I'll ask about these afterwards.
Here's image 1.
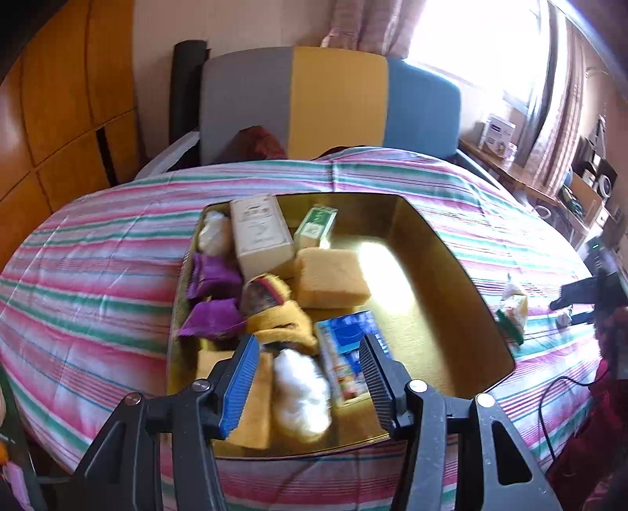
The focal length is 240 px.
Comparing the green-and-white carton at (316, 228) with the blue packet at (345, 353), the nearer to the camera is the blue packet.
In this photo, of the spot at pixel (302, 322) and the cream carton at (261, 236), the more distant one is the cream carton at (261, 236).
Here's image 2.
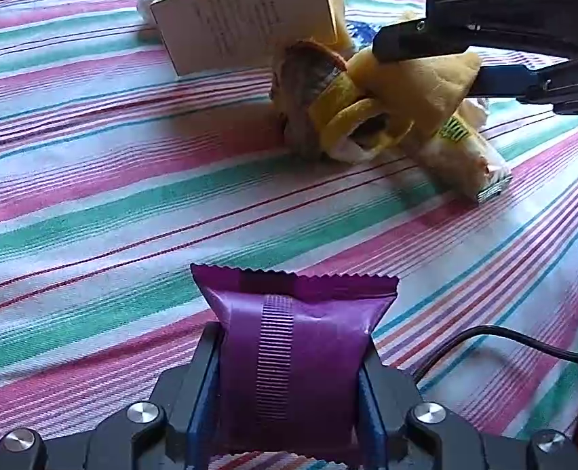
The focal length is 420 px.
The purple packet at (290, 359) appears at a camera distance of 10 centimetres.
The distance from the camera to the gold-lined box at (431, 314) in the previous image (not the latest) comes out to 25 centimetres.
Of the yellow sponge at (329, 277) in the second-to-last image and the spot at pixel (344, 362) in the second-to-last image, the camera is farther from the yellow sponge at (329, 277) in the second-to-last image.
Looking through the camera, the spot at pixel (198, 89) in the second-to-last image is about 72 centimetres away.
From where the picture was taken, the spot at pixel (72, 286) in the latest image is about 15 centimetres away.
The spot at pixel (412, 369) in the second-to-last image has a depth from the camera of 20 centimetres.
